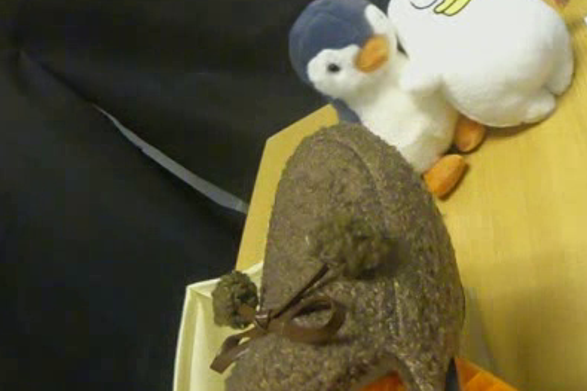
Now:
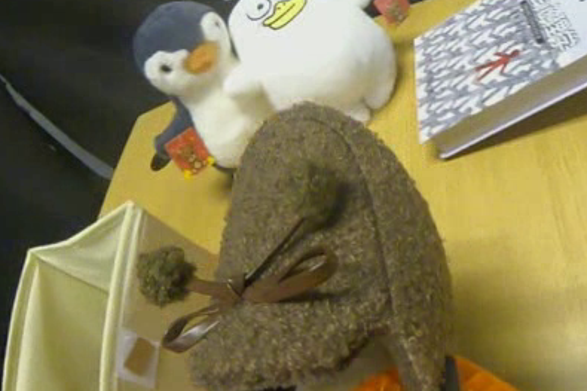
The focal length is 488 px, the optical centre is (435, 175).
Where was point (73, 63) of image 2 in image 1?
[189, 88]
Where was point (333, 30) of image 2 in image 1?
[511, 12]
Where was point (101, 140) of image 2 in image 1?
[228, 172]
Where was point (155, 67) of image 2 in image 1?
[321, 68]
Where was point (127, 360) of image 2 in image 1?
out of view
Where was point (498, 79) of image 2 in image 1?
out of view
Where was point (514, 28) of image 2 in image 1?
out of view
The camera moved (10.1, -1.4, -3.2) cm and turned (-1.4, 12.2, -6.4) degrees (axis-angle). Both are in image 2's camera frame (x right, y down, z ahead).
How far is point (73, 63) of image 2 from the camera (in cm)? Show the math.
In image 1: (189, 88)
Lens distortion: too large to triangulate
Estimated depth ~ 71.6 cm
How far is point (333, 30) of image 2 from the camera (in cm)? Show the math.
In image 1: (511, 12)
Lens distortion: too large to triangulate
Estimated depth ~ 45.0 cm
